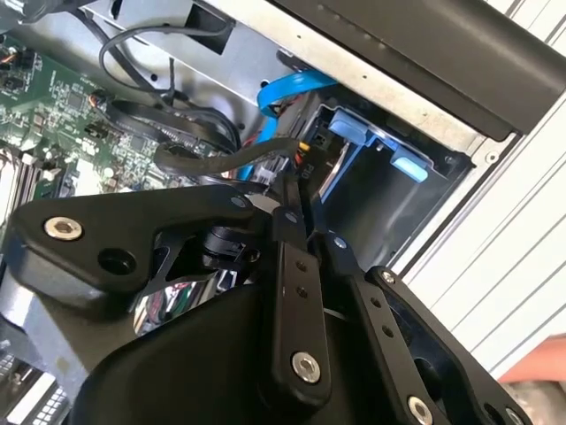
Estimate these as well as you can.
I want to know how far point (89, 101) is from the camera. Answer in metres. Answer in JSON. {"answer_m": 0.288}
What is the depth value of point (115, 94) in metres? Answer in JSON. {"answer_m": 0.294}
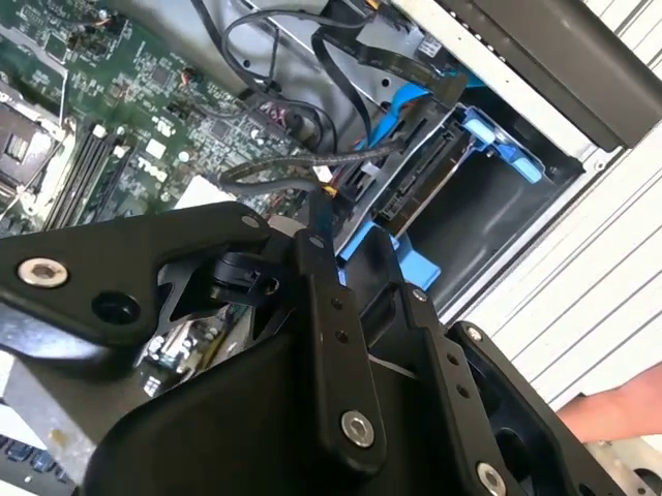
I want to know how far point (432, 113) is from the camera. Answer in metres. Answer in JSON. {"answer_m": 0.211}
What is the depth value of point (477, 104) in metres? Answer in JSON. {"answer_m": 0.200}
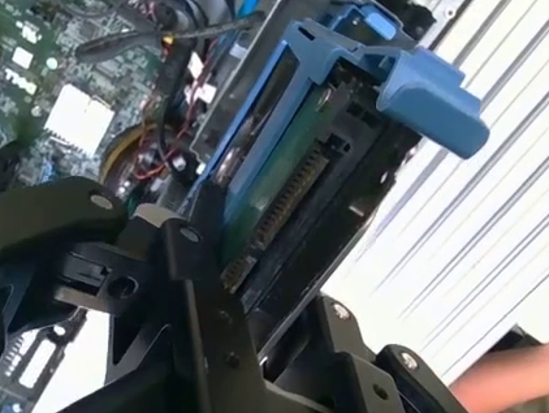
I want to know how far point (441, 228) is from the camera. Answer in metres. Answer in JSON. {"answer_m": 0.471}
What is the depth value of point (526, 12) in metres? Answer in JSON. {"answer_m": 0.406}
